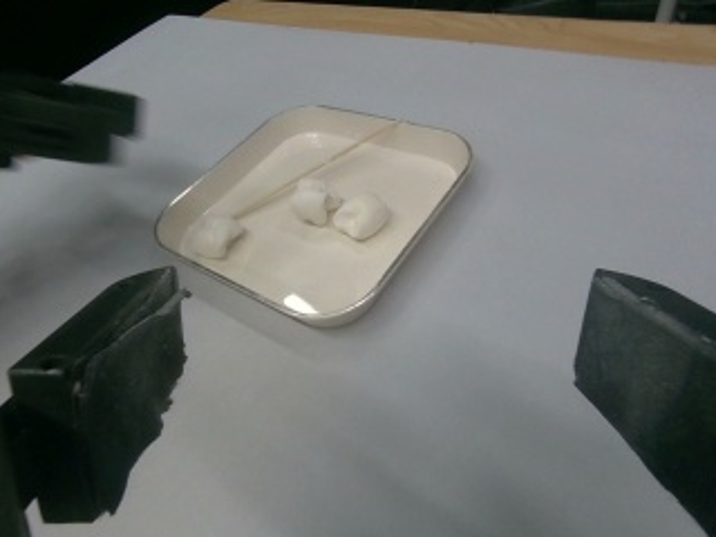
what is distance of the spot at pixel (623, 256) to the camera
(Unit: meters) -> about 0.233 m
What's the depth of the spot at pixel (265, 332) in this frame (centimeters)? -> about 23.8 cm
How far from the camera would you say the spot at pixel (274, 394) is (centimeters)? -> about 21.4 cm
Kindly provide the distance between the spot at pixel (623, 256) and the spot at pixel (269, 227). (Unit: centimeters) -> about 18.5 cm
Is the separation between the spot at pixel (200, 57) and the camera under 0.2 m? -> no
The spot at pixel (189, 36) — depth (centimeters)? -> about 52.8 cm
